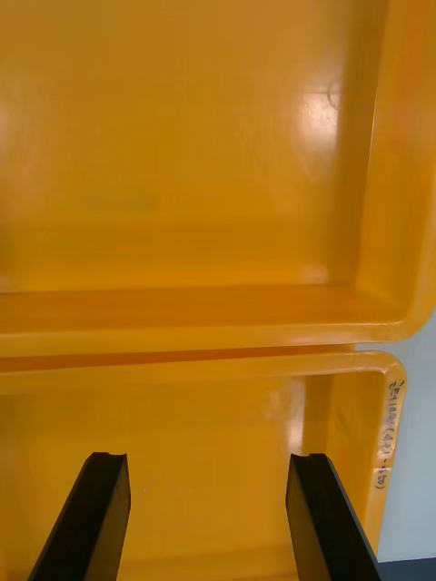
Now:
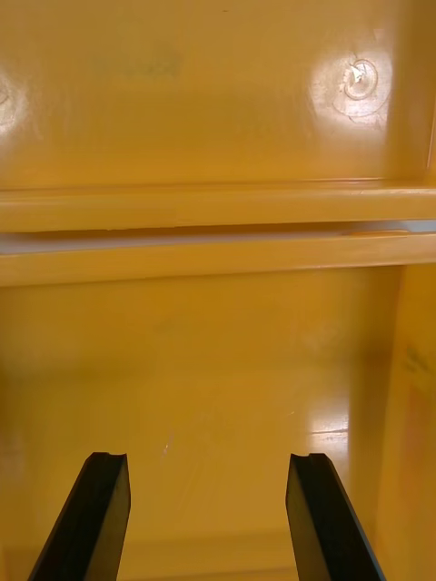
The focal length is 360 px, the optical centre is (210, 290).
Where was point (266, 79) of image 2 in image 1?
[227, 211]
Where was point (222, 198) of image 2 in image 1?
[185, 332]
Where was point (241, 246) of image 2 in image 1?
[200, 365]
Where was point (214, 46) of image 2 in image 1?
[186, 187]
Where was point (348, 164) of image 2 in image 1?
[293, 274]
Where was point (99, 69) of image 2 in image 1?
[92, 203]
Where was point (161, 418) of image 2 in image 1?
[140, 464]
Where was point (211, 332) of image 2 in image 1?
[181, 399]
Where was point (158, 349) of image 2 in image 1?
[138, 412]
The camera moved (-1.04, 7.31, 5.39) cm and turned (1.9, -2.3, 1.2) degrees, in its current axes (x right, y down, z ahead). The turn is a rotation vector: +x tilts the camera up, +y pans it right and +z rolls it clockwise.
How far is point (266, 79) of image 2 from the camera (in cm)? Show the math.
In image 1: (227, 211)
Lens distortion: small
With the camera's turn undone = (227, 211) rotated by (-1.9, 2.3, -1.2) degrees = (240, 223)
Parallax in y = 223 - 79 = 144 px
Pixels from centre = 223 - 290 = -67 px
Depth = (focal length · move down - pixels from centre · move ahead) / parallax = (360 · 7.31 - (-67) · 5.39) / 144 = (2631.6 - (-361.13)) / 144 = 2992.73 / 144 = 20.8 cm
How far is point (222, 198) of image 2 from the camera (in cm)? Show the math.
In image 1: (185, 332)
Lens distortion: small
With the camera's turn undone = (185, 332) rotated by (-1.9, 2.3, -1.2) degrees = (200, 344)
Parallax in y = 344 - 198 = 146 px
Pixels from centre = 344 - 290 = 54 px
Depth = (focal length · move down - pixels from centre · move ahead) / parallax = (360 · 7.31 - 54 · 5.39) / 146 = (2631.6 - 291.06) / 146 = 2340.54 / 146 = 16.0 cm
